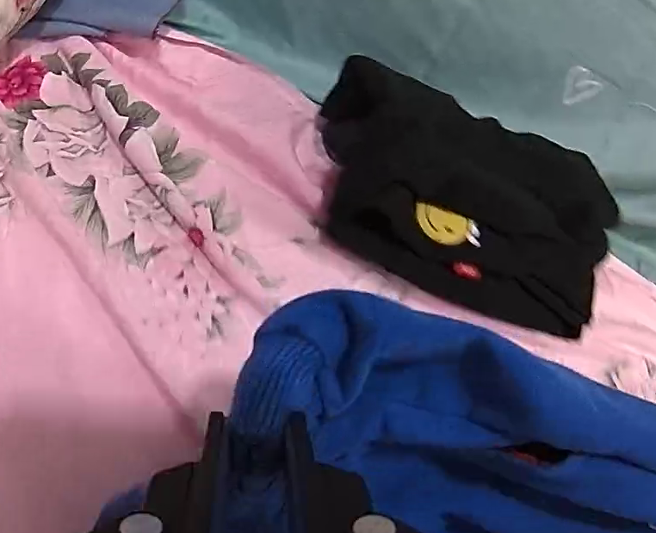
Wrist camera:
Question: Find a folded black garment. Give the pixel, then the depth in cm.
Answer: (468,210), 36.3 centimeters

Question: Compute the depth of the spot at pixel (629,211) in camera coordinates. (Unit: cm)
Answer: 62.7 centimeters.

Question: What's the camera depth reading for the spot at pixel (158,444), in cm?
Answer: 22.4 centimeters.

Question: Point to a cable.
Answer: I don't see any cable in this image.

